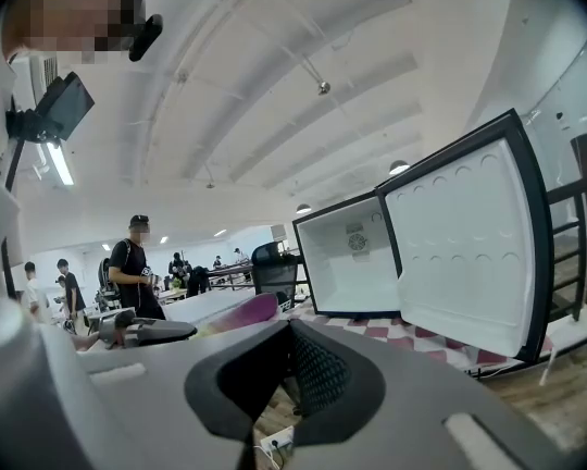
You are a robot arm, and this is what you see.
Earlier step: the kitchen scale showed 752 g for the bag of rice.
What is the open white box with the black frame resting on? It is resting on a red-and-white checkered cloth.
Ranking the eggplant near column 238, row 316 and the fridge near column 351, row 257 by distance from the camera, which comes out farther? The fridge, by depth.
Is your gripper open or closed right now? It looks closed.
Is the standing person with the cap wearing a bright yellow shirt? No, the person with the cap is wearing a black shirt.
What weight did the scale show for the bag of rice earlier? 752 g
